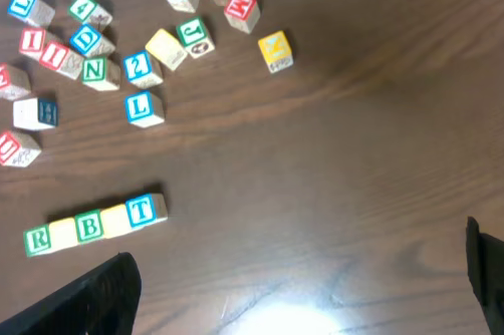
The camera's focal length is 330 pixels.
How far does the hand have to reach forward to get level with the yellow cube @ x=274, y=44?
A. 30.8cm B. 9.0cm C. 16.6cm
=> A.
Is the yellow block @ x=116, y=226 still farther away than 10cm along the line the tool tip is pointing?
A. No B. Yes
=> B.
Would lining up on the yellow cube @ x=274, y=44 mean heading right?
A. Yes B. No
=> B.
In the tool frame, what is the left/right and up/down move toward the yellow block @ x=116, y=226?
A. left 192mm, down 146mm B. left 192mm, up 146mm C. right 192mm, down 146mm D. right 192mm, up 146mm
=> A.
